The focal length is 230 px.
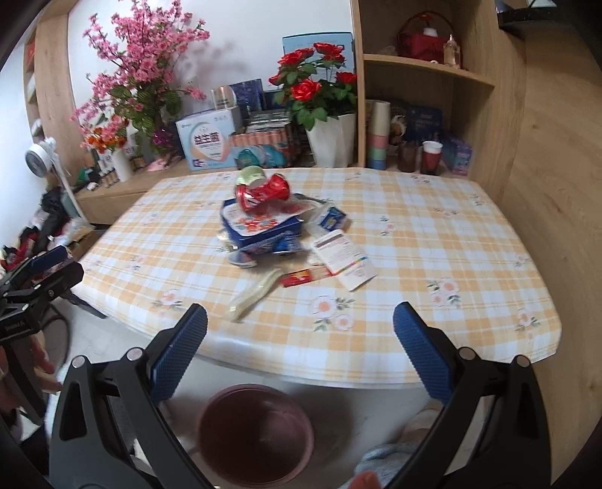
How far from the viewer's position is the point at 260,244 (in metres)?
0.351

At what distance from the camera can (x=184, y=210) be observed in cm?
58.9

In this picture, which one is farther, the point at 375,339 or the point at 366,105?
the point at 366,105

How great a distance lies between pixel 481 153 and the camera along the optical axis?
1.798 ft

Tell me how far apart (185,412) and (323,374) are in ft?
2.241

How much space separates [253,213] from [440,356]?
0.398m

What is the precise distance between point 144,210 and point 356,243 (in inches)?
25.79

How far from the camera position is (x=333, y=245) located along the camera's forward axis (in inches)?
15.35

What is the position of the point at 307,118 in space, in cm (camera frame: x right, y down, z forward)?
(1.7, -32.6, 55.4)

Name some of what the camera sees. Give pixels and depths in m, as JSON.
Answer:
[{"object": "rose vase", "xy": [330, 138], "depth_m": 0.653}, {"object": "brown bin", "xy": [256, 432], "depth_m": 0.517}, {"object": "crushed red can", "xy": [263, 193], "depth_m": 0.412}, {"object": "red wrapper", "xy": [297, 278], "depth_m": 0.364}, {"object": "white leaflet", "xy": [344, 260], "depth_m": 0.369}, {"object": "blue box", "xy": [259, 227], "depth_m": 0.401}]

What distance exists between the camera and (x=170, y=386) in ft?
0.218

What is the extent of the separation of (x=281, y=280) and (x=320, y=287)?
0.062 m

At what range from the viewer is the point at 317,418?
57.1cm

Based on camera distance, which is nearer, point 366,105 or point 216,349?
point 216,349

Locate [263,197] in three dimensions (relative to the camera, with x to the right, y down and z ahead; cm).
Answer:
(-6.7, -7.8, 40.1)

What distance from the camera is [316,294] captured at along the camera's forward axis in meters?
0.346

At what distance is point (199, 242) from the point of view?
0.469 meters

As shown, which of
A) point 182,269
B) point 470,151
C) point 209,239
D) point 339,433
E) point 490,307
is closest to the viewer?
point 490,307
